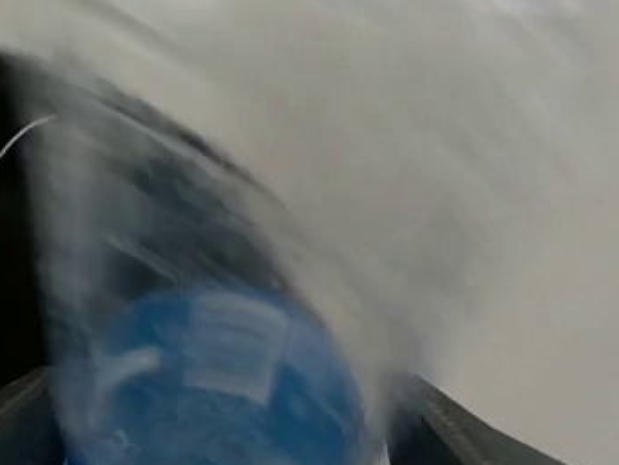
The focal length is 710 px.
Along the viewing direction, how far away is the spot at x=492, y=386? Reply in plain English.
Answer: The distance between the lens and the spot at x=492, y=386 is 49.8 cm.
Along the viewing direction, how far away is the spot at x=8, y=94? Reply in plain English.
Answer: The distance between the lens and the spot at x=8, y=94 is 25.6 cm.
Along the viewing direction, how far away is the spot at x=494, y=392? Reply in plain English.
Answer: The distance between the lens and the spot at x=494, y=392 is 49.8 cm.
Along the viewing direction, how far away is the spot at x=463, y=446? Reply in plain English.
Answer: The distance between the lens and the spot at x=463, y=446 is 9.9 cm.
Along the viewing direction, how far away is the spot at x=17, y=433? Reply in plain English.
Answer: The distance between the lens and the spot at x=17, y=433 is 11.4 cm.
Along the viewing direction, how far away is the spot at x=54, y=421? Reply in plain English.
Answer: The distance between the lens and the spot at x=54, y=421 is 13.6 cm.
